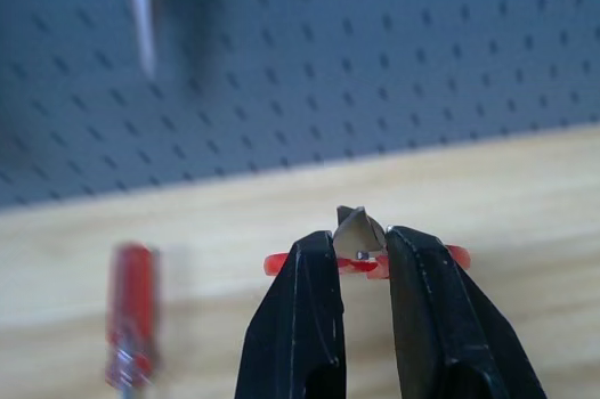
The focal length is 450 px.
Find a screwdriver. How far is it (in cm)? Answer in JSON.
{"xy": [130, 318], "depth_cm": 24.2}
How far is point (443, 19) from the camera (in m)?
0.268
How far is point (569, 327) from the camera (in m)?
0.230
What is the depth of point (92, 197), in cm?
33.9
